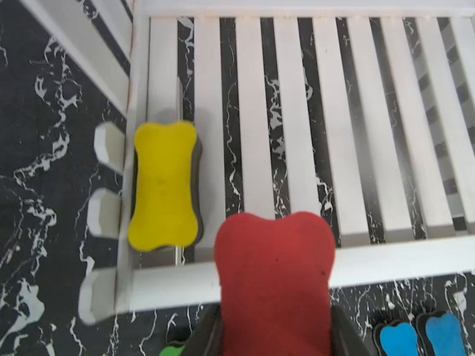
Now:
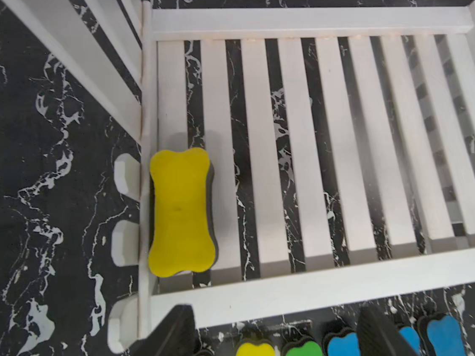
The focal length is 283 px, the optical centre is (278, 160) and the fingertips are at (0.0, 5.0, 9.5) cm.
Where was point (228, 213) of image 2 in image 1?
[215, 191]
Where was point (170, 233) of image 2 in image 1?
[151, 206]
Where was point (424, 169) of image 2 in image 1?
[423, 158]
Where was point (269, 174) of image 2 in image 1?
[259, 158]
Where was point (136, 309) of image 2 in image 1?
[114, 282]
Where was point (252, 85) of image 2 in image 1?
[245, 63]
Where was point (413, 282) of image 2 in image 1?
[407, 268]
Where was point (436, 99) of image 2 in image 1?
[438, 84]
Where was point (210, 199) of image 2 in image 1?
[196, 176]
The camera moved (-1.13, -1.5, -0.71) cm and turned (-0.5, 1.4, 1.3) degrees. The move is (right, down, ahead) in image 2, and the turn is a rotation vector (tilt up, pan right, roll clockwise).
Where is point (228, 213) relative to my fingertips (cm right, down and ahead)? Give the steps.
Same point in image 1: (215, 191)
Lens distortion: small, but non-square pixels can throw off triangulation
Estimated depth ≈ 19.3 cm
Right of the camera ≈ -3.4 cm
Down from the camera ≈ 3.4 cm
From the fingertips = (right, down, depth) - fingertips = (-3.4, 3.4, 19.3) - (0.0, 5.0, 9.5) = (-3.4, -1.6, 9.8) cm
If I closed now, would that point be between the fingertips? no
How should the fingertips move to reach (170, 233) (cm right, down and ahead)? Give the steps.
Same point in image 1: (151, 206)
Lens distortion: small, but non-square pixels can throw off triangulation
Estimated depth ≈ 16.5 cm
Right of the camera ≈ -6.3 cm
Down from the camera ≈ 4.0 cm
From the fingertips = (right, down, depth) - fingertips = (-6.3, 4.0, 16.5) - (0.0, 5.0, 9.5) = (-6.3, -1.0, 7.0) cm
If I closed now, would that point be between the fingertips? no
